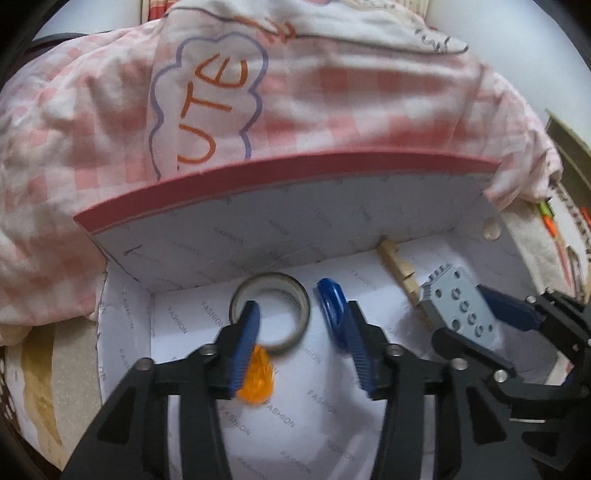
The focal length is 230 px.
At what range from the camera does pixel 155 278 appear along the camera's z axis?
12.1cm

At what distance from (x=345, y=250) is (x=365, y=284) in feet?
0.093

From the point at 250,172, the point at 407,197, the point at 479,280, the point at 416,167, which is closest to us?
the point at 250,172

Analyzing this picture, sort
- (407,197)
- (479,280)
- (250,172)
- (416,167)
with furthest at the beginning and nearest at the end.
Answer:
(479,280), (407,197), (416,167), (250,172)

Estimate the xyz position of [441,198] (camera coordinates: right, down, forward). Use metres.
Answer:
(0.101, -0.035, 0.137)

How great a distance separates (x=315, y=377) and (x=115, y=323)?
12.0cm

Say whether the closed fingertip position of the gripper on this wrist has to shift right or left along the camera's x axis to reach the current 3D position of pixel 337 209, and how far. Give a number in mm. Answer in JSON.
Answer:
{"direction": "right", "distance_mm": 20}

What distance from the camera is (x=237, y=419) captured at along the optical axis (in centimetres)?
10.0

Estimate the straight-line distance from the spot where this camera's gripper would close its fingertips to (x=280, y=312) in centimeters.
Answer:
1.8

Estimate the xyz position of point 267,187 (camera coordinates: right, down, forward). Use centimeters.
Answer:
(-1.4, -2.6, 9.4)

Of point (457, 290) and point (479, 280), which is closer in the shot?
point (457, 290)

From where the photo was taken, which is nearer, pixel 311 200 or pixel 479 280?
pixel 311 200

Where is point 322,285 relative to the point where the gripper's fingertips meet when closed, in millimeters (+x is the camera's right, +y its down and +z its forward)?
(14, -11, 12)

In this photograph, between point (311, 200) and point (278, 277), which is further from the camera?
point (278, 277)

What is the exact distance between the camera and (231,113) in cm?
11.2

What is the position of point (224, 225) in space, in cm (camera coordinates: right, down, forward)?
(-3.7, -1.1, 10.5)

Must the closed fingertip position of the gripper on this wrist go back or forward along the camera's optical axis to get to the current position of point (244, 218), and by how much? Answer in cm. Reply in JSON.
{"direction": "back", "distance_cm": 2.5}

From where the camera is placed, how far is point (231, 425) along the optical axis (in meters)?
0.098

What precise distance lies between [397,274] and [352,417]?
0.103m

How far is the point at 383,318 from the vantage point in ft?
0.460

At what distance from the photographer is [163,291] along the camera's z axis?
0.135m

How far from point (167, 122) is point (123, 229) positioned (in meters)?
0.065

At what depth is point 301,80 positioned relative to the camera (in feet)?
0.359

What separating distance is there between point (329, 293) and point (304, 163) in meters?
0.082

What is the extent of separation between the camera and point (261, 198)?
0.099 m

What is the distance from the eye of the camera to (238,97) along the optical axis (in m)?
0.109

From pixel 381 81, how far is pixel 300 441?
22.4 centimetres
